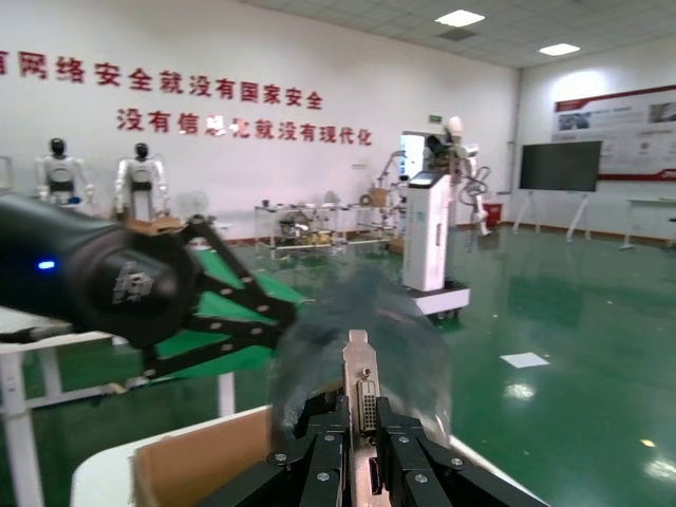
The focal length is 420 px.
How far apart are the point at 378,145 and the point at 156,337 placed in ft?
24.543

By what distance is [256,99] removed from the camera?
21.050 ft

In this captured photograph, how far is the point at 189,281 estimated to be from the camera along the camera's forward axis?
0.276 metres

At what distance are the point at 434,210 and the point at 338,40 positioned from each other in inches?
194.16

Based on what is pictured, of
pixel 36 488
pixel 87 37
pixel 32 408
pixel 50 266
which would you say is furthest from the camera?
pixel 87 37

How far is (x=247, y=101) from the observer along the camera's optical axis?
20.872 feet

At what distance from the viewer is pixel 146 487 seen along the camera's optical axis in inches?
16.30

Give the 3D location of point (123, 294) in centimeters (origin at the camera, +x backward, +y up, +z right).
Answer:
(-26.2, -2.4, -13.8)

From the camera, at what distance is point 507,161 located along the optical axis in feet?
28.088

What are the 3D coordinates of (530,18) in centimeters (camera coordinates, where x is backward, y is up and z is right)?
(-608.4, 353.5, 283.2)

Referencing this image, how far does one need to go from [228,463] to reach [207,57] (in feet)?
21.551

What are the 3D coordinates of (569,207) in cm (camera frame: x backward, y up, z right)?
(-737.5, 87.3, 412.0)

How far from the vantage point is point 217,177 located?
6.324m

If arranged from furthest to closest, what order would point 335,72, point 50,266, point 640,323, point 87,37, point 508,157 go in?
1. point 508,157
2. point 335,72
3. point 87,37
4. point 640,323
5. point 50,266

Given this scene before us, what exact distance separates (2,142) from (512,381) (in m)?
6.177

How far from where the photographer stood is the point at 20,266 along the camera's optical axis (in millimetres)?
247

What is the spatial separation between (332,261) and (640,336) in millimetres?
3518

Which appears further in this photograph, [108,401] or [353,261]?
[353,261]

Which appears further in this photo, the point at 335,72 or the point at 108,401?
the point at 335,72

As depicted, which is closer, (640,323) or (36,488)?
(36,488)

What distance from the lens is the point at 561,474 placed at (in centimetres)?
164.6

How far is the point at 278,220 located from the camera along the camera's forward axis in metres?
6.509

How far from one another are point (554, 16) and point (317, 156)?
4.070 meters
